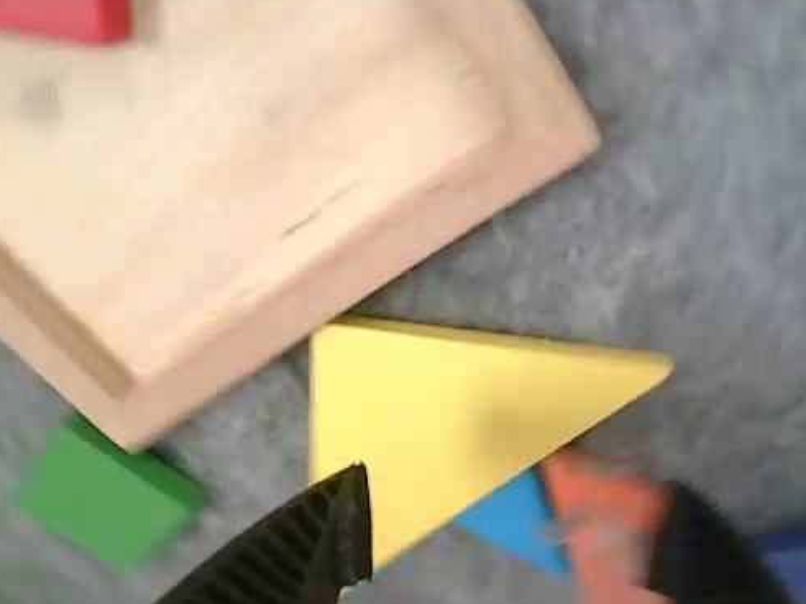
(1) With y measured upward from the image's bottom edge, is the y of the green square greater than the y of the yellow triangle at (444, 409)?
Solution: No.
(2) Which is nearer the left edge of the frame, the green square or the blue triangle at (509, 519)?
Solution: The green square.
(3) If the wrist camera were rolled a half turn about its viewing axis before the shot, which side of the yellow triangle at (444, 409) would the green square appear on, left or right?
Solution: Right.
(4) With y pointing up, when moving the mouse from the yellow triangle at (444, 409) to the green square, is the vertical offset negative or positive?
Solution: Negative.
